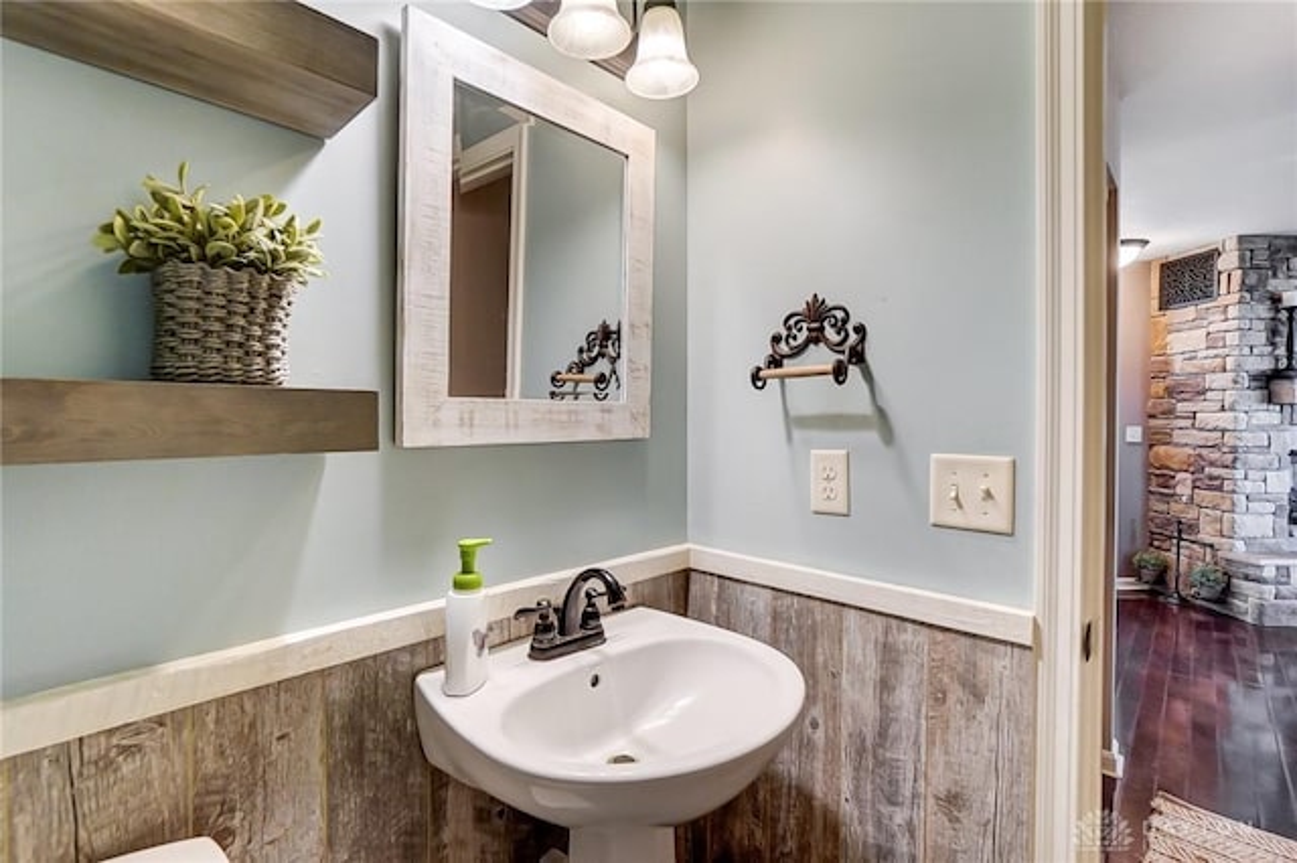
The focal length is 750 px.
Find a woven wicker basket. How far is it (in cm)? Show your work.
Location: (219, 325)
Opposite edges: (155, 312), (286, 337)
Size in pixels = √((286 − 155)² + (337 − 312)²) = 133 px
True size ≈ 14.6 cm
Depth = focal length × true size ÷ size in pixels = 750 × 14.6 ÷ 133 = 82.3 cm
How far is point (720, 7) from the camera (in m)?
1.427
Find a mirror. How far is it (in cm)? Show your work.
Location: (519, 252)
Opposite edges: (487, 45), (544, 438)
Size in pixels = √((544 − 487)² + (438 − 45)²) = 397 px
True size ≈ 63.4 cm
Depth = focal length × true size ÷ size in pixels = 750 × 63.4 ÷ 397 = 119.8 cm
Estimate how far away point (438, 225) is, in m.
1.079
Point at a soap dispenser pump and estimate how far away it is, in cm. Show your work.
Location: (467, 624)
Opposite edges: (463, 693), (471, 539)
Size in pixels = √((471 − 463)² + (693 − 539)²) = 154 px
True size ≈ 20.9 cm
Depth = focal length × true size ÷ size in pixels = 750 × 20.9 ÷ 154 = 101.8 cm
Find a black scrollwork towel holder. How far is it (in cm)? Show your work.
Location: (813, 335)
Opposite edges: (752, 369), (864, 325)
Size in pixels = √((864 − 752)² + (369 − 325)²) = 120 px
True size ≈ 20.4 cm
Depth = focal length × true size ÷ size in pixels = 750 × 20.4 ÷ 120 = 127.5 cm
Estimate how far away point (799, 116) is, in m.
1.311
